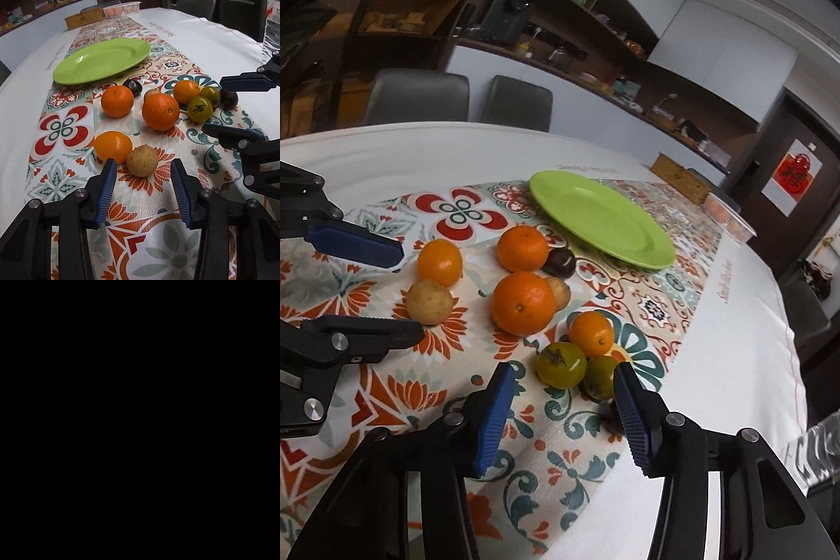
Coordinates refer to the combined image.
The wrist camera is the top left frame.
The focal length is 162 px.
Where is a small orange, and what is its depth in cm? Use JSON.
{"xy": [113, 146], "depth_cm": 14.4}
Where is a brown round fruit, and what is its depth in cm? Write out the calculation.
Position in the image: (142, 160)
Endpoints: (135, 175), (150, 145)
Size in pixels = √((150 − 135)² + (175 − 145)²) = 34 px
Actual size ≈ 2.9 cm
Depth = focal length × actual size ÷ size in pixels = 162 × 2.9 ÷ 34 = 13.8 cm
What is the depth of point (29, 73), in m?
0.42
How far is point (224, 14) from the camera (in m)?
1.61
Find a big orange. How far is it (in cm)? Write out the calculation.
Position in the image: (161, 112)
Endpoints: (143, 104), (177, 119)
Size in pixels = √((177 − 143)² + (119 − 104)²) = 37 px
Actual size ≈ 3.9 cm
Depth = focal length × actual size ÷ size in pixels = 162 × 3.9 ÷ 37 = 17.1 cm
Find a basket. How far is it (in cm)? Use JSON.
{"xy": [121, 8], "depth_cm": 83.7}
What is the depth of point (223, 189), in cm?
12.3
